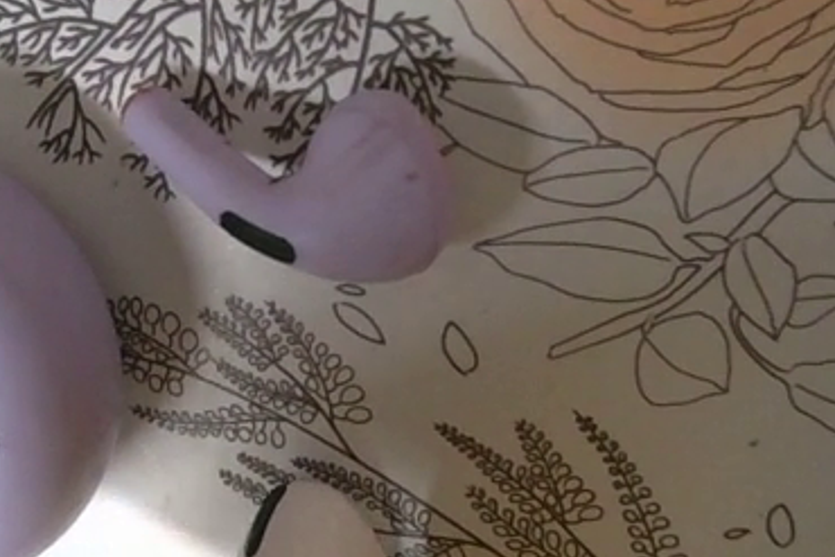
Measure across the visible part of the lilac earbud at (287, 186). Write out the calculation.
Actual span ≈ 2.6 cm
Edges: (169, 185), (449, 188)
Apparent span = √((449 - 169)² + (188 - 185)²) = 280 px
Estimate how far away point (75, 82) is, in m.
0.090
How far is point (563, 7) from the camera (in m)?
0.076
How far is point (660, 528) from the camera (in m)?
0.087
